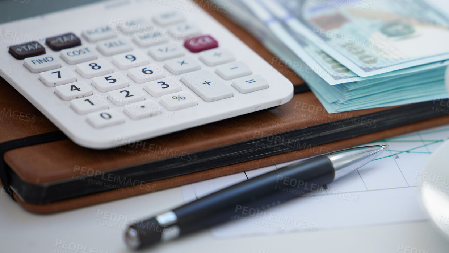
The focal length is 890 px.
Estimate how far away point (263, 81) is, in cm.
40.5
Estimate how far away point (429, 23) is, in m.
0.460
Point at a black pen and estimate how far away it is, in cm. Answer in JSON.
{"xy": [250, 195], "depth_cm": 36.4}
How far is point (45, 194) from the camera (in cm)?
36.3
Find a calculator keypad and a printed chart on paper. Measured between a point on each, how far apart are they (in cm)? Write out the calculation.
Calculator keypad: pixel (139, 70), depth ≈ 41.2 cm
Printed chart on paper: pixel (347, 192), depth ≈ 38.5 cm
Offset across the image ≈ 10.8 cm
Depth offset = 41.2 - 38.5 = 2.7 cm
Distance = √(offset across the image² + depth offset²) = √(10.8² + 2.7²) = 11.1 cm
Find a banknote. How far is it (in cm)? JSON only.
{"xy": [339, 1], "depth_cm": 49.6}
